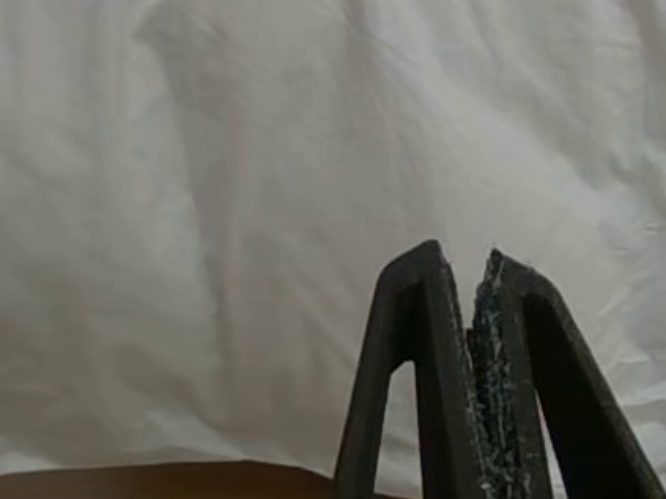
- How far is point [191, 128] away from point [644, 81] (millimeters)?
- 289 mm
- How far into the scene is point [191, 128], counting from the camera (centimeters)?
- 68.1 cm
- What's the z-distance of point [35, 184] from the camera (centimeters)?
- 67.7 cm
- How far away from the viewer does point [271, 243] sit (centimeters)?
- 68.0 cm
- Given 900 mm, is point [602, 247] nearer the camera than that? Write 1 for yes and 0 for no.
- 1
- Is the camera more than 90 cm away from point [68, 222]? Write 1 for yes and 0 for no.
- 0
